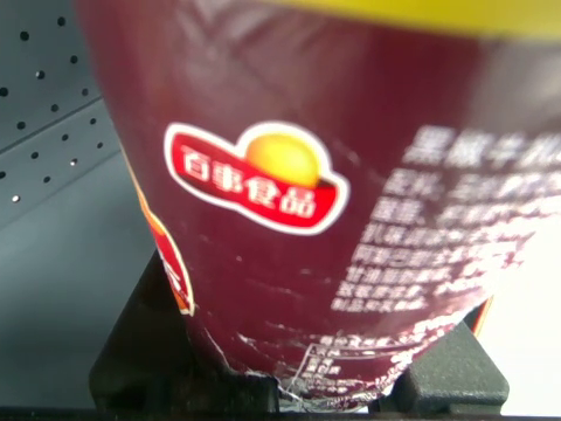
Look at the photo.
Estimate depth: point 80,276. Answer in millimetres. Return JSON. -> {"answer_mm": 246}
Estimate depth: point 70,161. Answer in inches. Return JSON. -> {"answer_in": 10.3}
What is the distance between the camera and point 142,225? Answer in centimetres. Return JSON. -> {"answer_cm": 28.1}
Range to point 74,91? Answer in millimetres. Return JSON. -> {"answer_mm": 239}
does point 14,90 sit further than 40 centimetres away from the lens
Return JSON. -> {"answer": false}
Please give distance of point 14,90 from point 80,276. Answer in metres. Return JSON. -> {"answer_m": 0.122}
